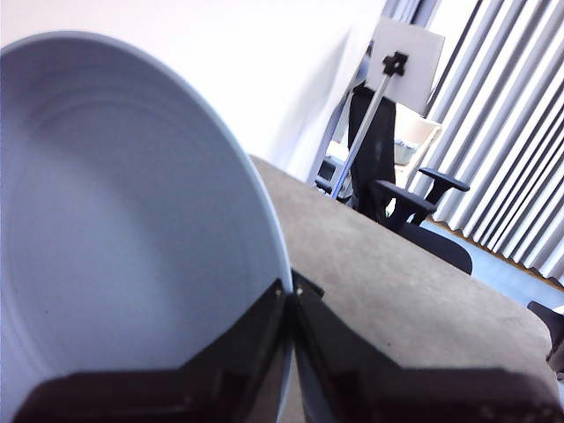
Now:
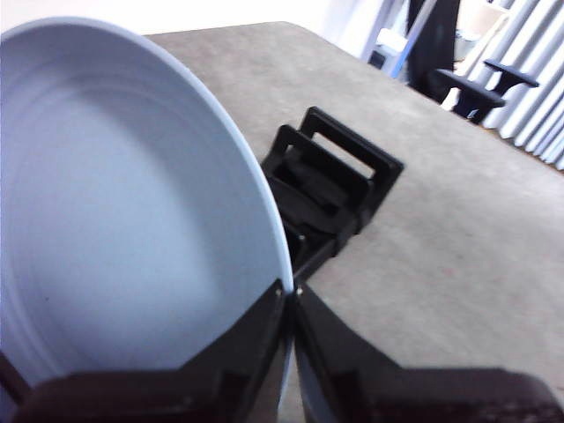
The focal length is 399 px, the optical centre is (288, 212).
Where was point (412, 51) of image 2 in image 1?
[354, 164]
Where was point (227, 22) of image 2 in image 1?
hidden
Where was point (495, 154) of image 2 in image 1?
[418, 264]
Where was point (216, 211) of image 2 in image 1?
hidden
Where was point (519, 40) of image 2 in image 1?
[453, 147]
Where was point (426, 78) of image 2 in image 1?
[368, 187]
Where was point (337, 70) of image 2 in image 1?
[282, 193]
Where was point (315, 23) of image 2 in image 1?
[266, 149]
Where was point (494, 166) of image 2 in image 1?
[417, 275]
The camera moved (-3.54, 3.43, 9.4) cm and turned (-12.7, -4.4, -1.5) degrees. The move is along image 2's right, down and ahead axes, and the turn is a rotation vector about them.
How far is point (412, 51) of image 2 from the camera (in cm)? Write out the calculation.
Same point in image 1: (354, 164)
Lens distortion: small
Without the rotation = (354, 164) rotated by (12.7, 4.4, 1.5) degrees = (393, 71)
Shift in y = 71 - 51 = 20 px
Pixels from centre = 71 - 212 = -141 px
Depth = (focal length * move down - pixels from centre * move ahead) / shift = (399 * 3.43 - (-141) * 9.4) / 20 = (1368.57 - (-1325.4)) / 20 = 2693.97 / 20 = 134.7 cm
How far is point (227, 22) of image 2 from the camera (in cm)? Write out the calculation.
Same point in image 1: hidden, so can't triangulate
Estimated depth: about 74.7 cm
